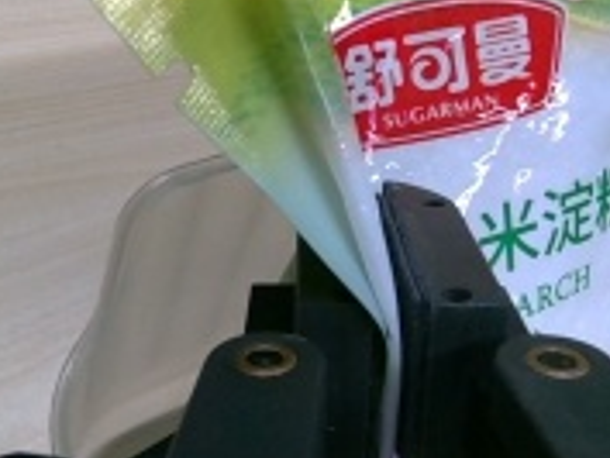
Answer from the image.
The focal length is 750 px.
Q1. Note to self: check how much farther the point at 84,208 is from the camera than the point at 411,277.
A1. 13.8 cm.

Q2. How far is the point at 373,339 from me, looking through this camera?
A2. 8.7 cm.

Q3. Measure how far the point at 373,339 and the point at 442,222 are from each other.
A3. 2.1 cm.

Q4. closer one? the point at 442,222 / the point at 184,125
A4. The point at 442,222.

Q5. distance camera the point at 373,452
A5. 8.9 cm.

